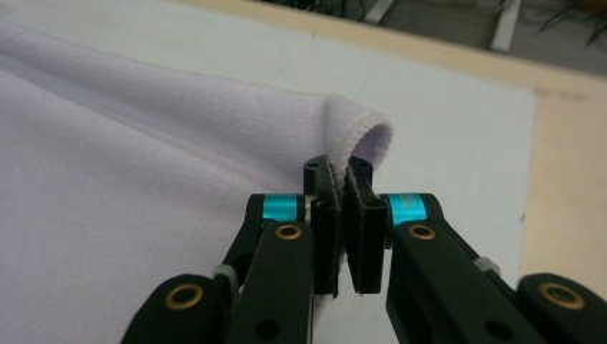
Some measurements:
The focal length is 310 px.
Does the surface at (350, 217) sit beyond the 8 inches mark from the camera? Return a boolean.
False
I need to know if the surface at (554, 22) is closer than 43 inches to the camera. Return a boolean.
False
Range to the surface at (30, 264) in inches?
6.5
